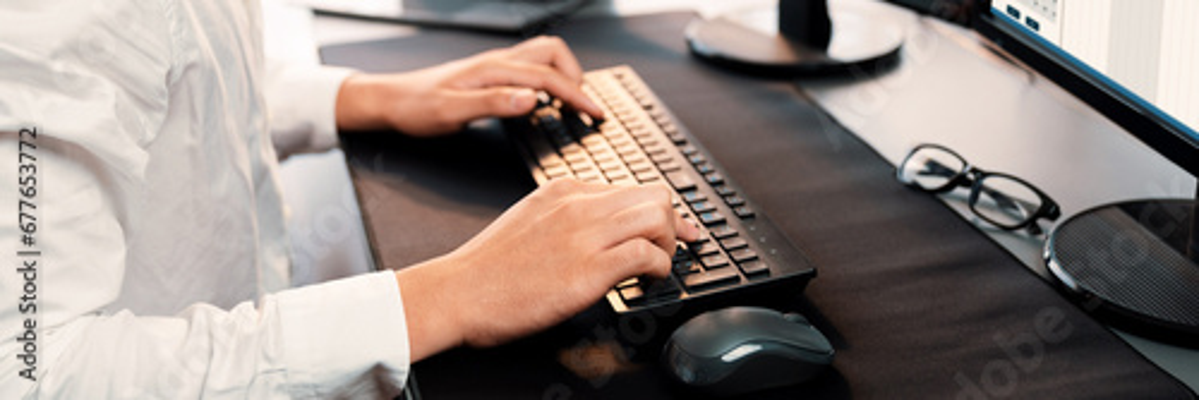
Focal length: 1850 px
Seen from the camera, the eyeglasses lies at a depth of 1.3 m.
